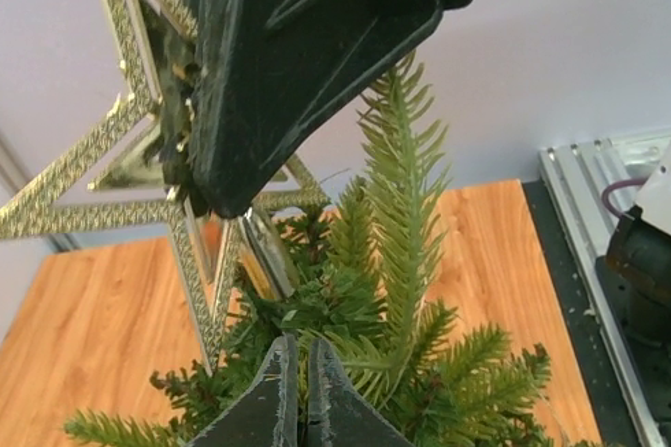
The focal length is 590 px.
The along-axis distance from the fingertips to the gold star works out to 2 centimeters.
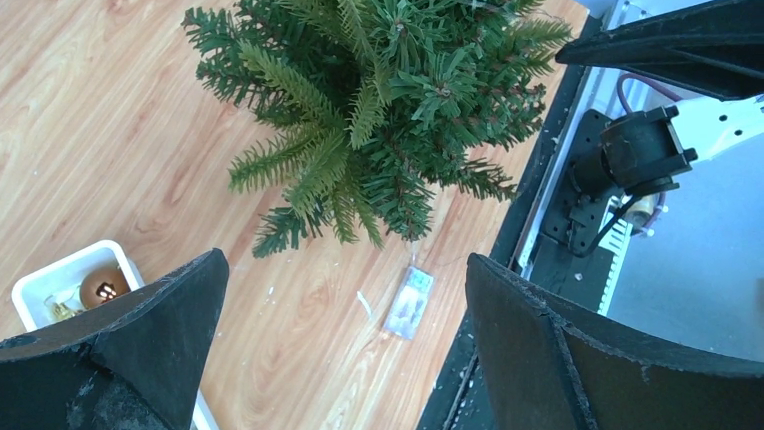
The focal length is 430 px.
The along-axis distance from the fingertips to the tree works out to 7 centimeters.
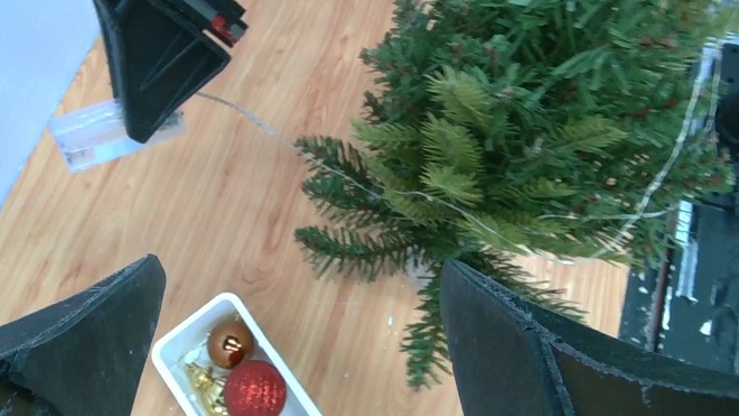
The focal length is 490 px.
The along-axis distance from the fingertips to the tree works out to 5 centimeters.
